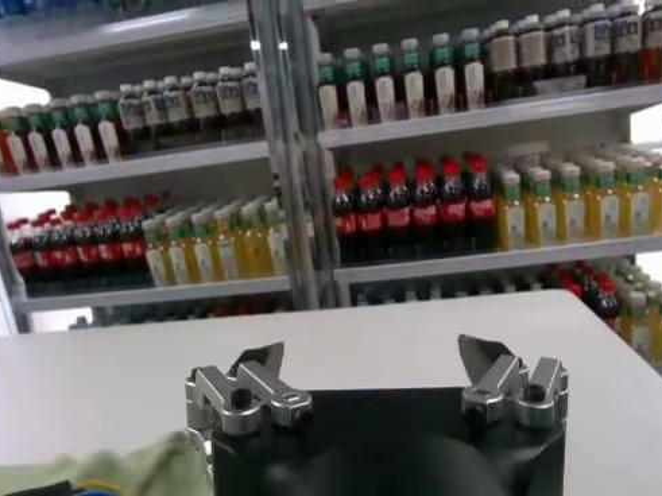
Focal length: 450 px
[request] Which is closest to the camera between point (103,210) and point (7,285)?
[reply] The nearer one is point (103,210).
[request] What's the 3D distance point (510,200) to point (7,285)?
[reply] Straight line: 2.230 m.
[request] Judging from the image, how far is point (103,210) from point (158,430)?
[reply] About 1.026 m.
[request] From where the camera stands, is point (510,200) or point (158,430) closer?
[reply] It looks like point (158,430) is nearer.
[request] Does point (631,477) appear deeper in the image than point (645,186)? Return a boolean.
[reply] false
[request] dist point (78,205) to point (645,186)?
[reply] 1.720 m or so.
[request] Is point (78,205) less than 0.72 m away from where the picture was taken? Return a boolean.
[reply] false
